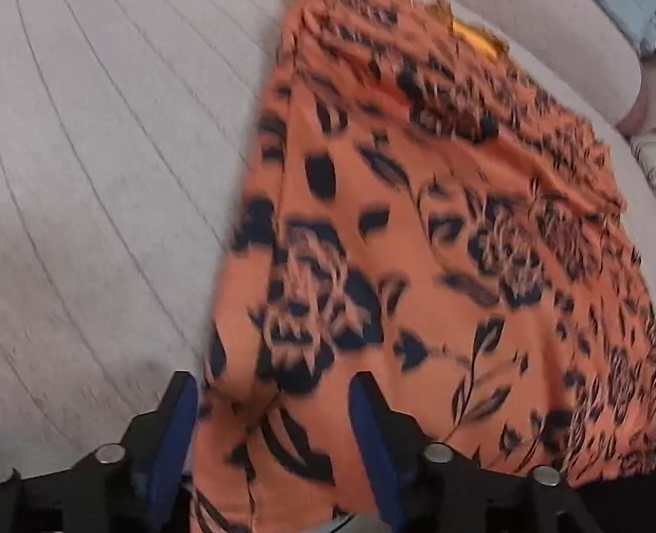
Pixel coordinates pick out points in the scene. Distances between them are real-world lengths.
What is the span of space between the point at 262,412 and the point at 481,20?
805 millimetres

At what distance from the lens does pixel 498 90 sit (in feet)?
0.956

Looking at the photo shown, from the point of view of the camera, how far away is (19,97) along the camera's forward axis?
149mm

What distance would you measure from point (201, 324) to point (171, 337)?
0.013 m

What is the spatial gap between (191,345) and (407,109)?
201 millimetres

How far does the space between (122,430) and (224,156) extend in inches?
5.51

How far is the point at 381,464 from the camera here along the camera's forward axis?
3.17 inches

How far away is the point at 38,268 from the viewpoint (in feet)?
0.416

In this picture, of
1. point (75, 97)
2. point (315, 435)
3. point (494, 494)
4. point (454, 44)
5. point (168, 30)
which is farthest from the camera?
point (454, 44)

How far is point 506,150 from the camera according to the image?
0.842ft

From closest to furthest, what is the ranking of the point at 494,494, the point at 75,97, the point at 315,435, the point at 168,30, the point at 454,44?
the point at 494,494, the point at 315,435, the point at 75,97, the point at 168,30, the point at 454,44

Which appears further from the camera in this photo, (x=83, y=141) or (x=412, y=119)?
(x=412, y=119)

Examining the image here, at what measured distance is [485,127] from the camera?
250 mm

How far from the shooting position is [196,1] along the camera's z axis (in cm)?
24.4

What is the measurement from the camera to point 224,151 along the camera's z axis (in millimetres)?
189

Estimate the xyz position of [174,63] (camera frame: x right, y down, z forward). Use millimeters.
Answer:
(-92, -130, 201)

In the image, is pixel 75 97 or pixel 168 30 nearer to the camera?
pixel 75 97

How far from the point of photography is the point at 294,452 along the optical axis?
0.427 feet

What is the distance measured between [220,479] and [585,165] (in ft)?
1.334

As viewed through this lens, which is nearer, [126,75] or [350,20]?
[126,75]

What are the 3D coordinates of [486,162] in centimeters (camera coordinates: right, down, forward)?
(11.7, -7.5, 25.5)

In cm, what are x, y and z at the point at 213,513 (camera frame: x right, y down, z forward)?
(-3.8, 8.8, 11.1)

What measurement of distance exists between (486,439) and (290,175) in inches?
6.53
